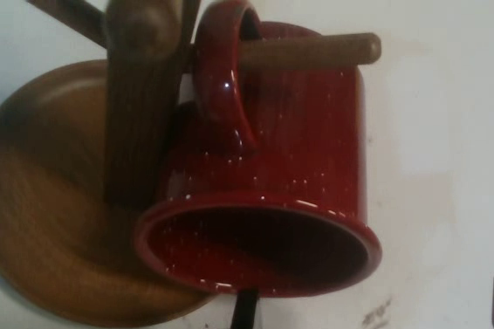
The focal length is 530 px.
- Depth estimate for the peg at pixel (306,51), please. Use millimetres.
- 157 millimetres
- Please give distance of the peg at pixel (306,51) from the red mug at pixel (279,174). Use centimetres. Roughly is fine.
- 4 centimetres
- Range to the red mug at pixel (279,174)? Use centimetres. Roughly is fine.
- 18 centimetres
